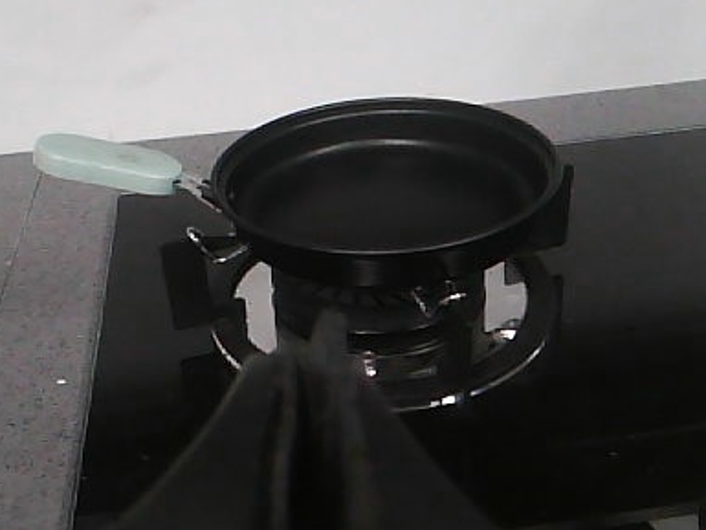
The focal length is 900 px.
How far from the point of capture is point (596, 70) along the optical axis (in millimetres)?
728

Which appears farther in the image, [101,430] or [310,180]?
[310,180]

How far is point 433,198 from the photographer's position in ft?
1.494

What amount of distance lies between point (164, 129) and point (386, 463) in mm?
635

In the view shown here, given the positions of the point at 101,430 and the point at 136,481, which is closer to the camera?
the point at 136,481

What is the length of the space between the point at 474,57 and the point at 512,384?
35.9 centimetres

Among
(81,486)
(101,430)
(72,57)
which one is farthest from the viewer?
(72,57)

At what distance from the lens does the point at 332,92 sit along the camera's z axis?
2.297ft

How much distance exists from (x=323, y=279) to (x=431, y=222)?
8.1 centimetres

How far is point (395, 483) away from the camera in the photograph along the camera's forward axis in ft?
0.278

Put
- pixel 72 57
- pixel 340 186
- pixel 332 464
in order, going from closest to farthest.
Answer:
pixel 332 464
pixel 340 186
pixel 72 57

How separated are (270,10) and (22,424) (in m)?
0.369

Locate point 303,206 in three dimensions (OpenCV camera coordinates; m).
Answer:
(-0.025, -0.030, 0.453)

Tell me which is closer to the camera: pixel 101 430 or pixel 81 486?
pixel 81 486

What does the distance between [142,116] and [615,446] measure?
0.447m

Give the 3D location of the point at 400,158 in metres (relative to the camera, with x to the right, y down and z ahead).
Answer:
(0.026, -0.058, 0.486)

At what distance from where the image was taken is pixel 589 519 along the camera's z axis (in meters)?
0.352

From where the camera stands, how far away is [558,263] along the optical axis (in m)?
0.507

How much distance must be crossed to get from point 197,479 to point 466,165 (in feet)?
1.309

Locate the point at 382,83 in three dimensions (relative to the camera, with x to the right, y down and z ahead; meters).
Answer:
(0.023, -0.143, 0.703)

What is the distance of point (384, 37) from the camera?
683 mm

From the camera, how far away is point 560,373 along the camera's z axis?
42.6cm

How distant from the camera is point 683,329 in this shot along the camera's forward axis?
1.479 ft
